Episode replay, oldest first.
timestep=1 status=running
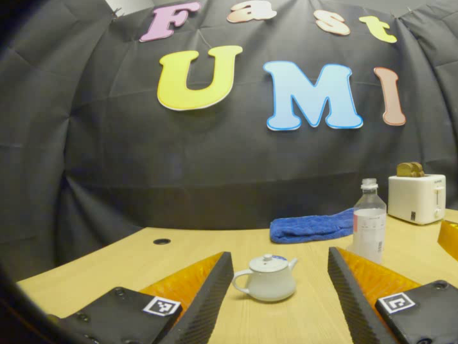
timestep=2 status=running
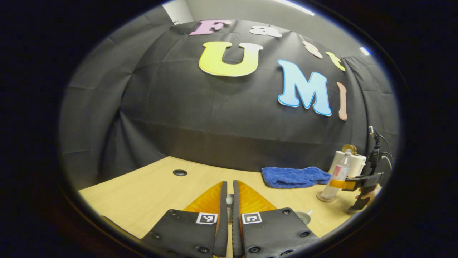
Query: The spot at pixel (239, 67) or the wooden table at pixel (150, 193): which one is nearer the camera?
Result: the wooden table at pixel (150, 193)
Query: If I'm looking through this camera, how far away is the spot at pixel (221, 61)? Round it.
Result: 20 in
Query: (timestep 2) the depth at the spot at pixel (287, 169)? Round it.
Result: 19 in
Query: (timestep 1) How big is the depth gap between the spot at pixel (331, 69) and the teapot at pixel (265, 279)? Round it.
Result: 15 in
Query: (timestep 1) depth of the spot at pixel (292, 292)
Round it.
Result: 11 in
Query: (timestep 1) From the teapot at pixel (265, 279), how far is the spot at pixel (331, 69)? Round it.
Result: 32 in
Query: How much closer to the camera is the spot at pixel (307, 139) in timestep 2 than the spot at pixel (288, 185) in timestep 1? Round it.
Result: 7 in
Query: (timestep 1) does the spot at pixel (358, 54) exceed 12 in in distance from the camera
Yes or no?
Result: yes
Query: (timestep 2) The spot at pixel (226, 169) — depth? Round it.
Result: 20 in
